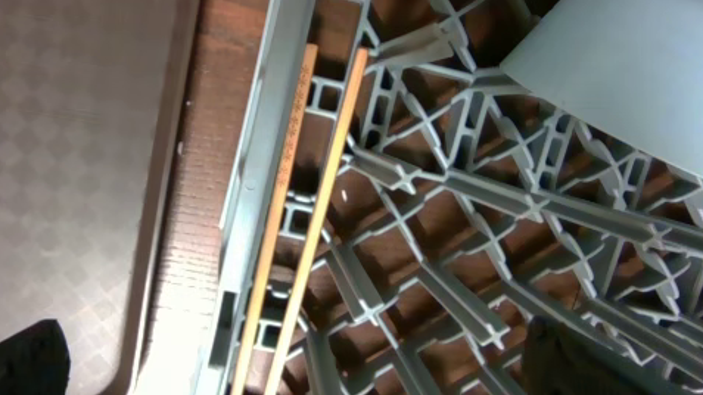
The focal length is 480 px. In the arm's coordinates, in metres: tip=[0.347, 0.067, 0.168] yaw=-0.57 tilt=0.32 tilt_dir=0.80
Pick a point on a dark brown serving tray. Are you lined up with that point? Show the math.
Dark brown serving tray: at (5, 28)
Going straight down, the gripper lands at: (265, 214)
Offset right in the picture ~ -0.137 m
Offset up in the picture ~ 0.095 m
Picture right, in the arm's axes = (cos(yaw), sin(yaw)) = (cos(-0.57), sin(-0.57)) = (0.842, -0.540)
Picture up, in the arm's axes = (-sin(yaw), cos(yaw)) = (0.540, 0.842)
Move = offset right * picture right + offset up * picture up = -0.137 * (0.842, -0.540) + 0.095 * (0.540, 0.842) = (-0.064, 0.154) m
Target = tip + move = (0.347, 0.067) + (-0.064, 0.154) = (0.283, 0.221) m
Length of the move = sqrt((-0.064)**2 + 0.154**2) = 0.167 m
Lined up (within 0.02 m)? 0.167 >= 0.02, so no
